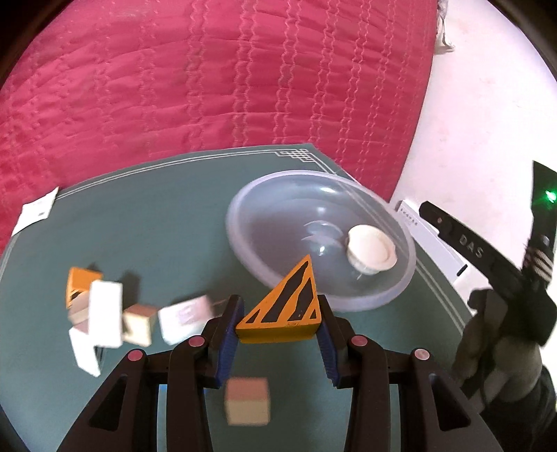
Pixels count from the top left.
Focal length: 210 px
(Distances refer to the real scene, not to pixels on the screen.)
1. What's the as-the-crow-flies distance from pixel (x=237, y=244) to pixel (x=441, y=360)?
about 257 mm
2. Pixel (x=258, y=425) or pixel (x=118, y=281), which one's closer?
pixel (x=258, y=425)
3. I'd like the distance from the camera to pixel (x=390, y=242).
about 241 mm
4. What's the camera's distance to pixel (x=351, y=269)?
about 237 mm
5. Depth estimate for pixel (x=107, y=156), please.
about 318 mm
6. Depth of pixel (x=441, y=360) from the viewer?
about 160 mm
7. Find the depth of pixel (x=237, y=244).
about 200 mm
